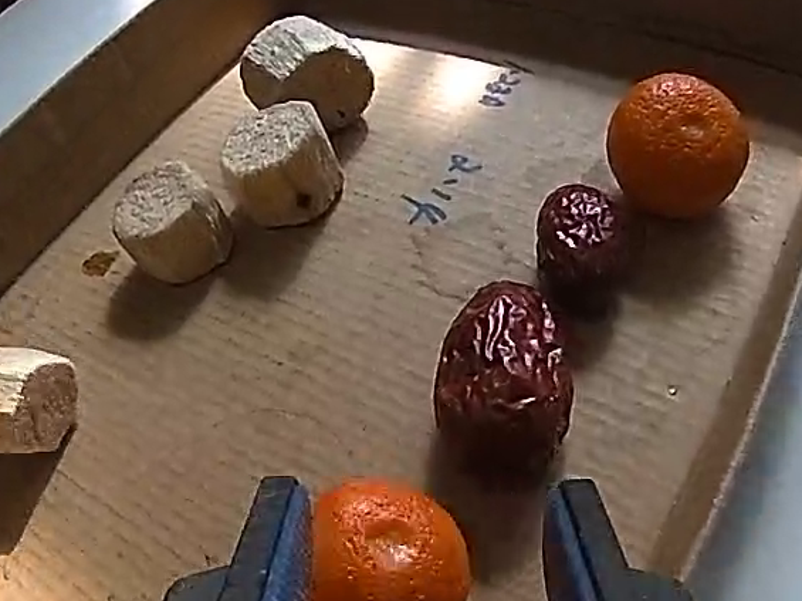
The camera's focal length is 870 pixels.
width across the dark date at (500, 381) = 2.7 centimetres.
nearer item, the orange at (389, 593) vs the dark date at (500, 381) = The orange.
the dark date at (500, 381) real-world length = 4.0 centimetres.
